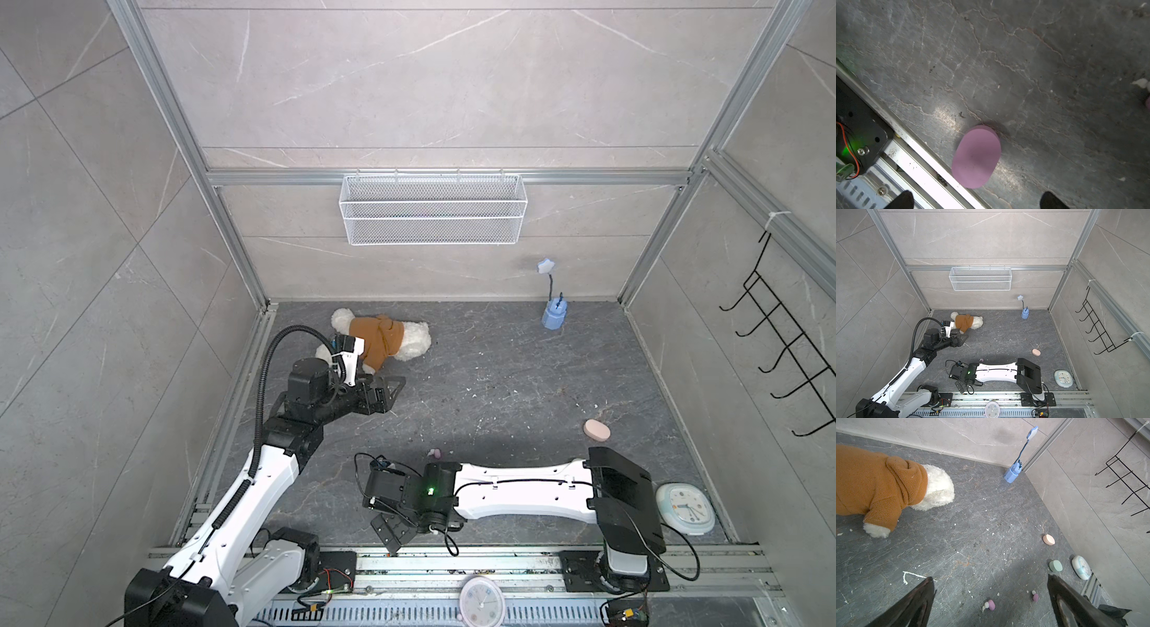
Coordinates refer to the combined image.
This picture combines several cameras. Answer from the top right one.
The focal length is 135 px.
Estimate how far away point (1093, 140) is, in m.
0.137
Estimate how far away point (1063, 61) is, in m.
0.129
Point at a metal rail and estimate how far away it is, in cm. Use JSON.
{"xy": [922, 158], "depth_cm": 16.4}
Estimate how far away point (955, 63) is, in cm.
14.1
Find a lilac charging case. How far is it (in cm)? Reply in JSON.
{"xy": [976, 157], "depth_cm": 12.8}
